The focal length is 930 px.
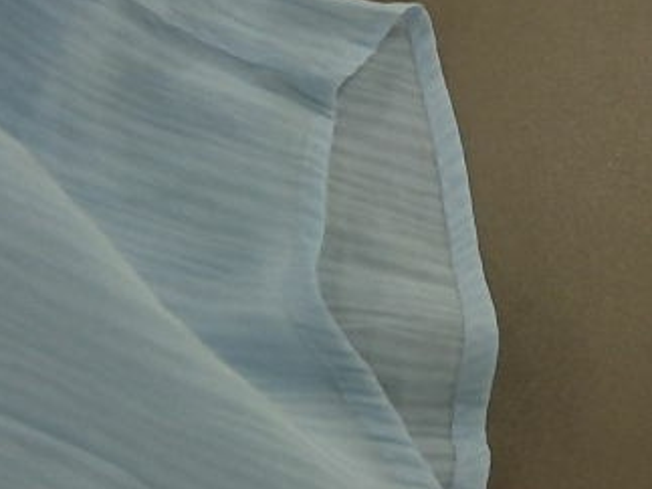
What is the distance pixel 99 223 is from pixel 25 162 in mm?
25

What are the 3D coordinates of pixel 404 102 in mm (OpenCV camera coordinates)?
(22, -40, 258)

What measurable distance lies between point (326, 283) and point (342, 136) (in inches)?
1.64

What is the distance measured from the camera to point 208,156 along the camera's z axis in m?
0.248

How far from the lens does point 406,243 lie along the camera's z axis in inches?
9.66

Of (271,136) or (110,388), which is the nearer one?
(110,388)

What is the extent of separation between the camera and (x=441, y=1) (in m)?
0.270

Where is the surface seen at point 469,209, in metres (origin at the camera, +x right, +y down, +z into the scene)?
(0.039, -0.009, 0.250)

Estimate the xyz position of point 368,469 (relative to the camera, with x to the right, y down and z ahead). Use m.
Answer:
(0.010, 0.053, 0.226)

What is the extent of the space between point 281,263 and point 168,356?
36 millimetres

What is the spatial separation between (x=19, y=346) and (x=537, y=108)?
0.151 metres

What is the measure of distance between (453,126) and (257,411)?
93mm

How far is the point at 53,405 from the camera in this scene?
0.226 meters

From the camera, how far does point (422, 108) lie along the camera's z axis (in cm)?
25.8

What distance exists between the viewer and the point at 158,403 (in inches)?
8.99

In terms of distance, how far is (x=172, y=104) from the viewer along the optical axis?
0.251 meters

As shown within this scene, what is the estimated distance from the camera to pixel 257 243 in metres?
0.242

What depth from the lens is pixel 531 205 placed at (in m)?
0.254

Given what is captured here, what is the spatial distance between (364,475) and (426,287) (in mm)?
49

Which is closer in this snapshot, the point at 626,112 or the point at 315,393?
the point at 315,393
